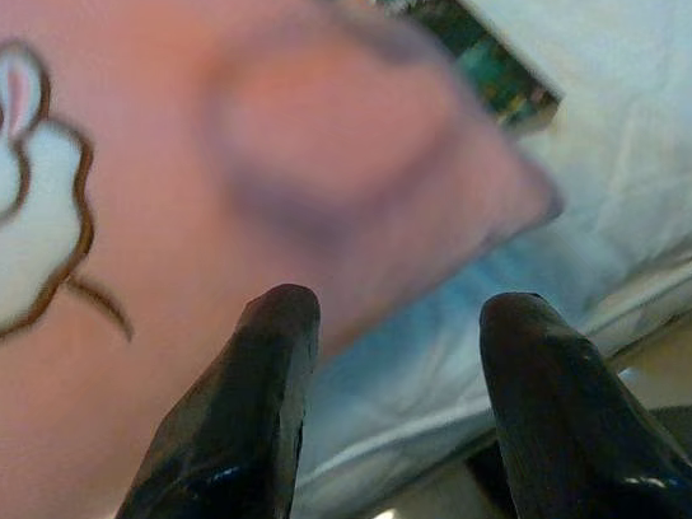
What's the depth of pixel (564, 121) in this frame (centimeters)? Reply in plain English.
Close to 30.1 centimeters.
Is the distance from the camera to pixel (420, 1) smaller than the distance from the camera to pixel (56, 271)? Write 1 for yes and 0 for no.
0
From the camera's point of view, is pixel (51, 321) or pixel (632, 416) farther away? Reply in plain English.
Pixel (51, 321) is more distant.
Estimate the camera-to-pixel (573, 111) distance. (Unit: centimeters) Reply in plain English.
That's 30.4 centimeters.
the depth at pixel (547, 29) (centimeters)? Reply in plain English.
32.3 centimeters.
